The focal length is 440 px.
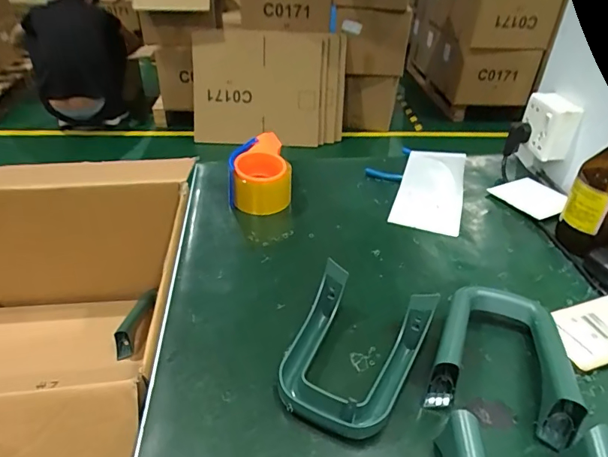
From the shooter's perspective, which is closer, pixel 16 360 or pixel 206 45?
pixel 16 360

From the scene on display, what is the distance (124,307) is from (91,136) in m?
1.857

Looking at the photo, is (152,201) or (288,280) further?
(152,201)

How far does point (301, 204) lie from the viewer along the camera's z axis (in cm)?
71.0

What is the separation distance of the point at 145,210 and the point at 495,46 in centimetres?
238.0

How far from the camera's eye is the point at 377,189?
0.738 meters

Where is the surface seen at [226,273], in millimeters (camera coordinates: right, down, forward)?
(-101, 58, 569)

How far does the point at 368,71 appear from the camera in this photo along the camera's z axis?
2414mm

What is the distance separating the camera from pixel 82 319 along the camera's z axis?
0.829m

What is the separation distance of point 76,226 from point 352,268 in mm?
515

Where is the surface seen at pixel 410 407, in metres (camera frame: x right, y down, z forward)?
(0.101, 0.169, 0.415)

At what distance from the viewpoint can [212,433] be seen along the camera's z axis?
395mm

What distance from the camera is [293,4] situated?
7.503 ft

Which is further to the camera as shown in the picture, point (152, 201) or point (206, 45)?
point (206, 45)

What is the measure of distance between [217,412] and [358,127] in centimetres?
243.7

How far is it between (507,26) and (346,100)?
94.3cm

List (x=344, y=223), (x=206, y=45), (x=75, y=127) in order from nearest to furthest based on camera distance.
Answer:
(x=344, y=223), (x=206, y=45), (x=75, y=127)

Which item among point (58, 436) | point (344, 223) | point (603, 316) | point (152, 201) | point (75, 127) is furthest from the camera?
point (75, 127)

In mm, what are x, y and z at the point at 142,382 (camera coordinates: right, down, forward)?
(-163, 155, 440)

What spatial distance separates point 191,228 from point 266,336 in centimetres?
23.7

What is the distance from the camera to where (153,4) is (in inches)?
73.30

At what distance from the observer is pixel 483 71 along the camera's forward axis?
8.476 ft

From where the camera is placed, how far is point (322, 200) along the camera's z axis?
28.22 inches
